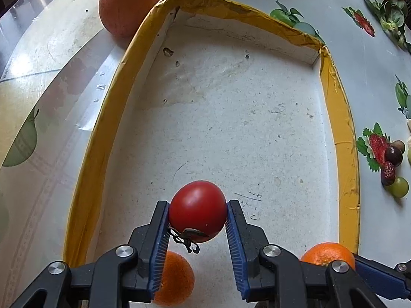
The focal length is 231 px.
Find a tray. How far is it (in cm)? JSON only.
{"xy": [343, 126], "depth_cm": 17.9}
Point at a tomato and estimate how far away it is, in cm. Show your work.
Position in the image: (197, 210)
Edges: (175, 194), (223, 226)
Apparent size = sqrt((223 - 175)^2 + (226 - 194)^2) = 58 px
Real size: about 2.9 cm
Depth = focal length * real size / apparent size = 231 * 2.9 / 58 = 11.5 cm
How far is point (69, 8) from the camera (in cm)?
28.1
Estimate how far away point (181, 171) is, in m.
0.170
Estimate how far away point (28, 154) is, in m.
0.133
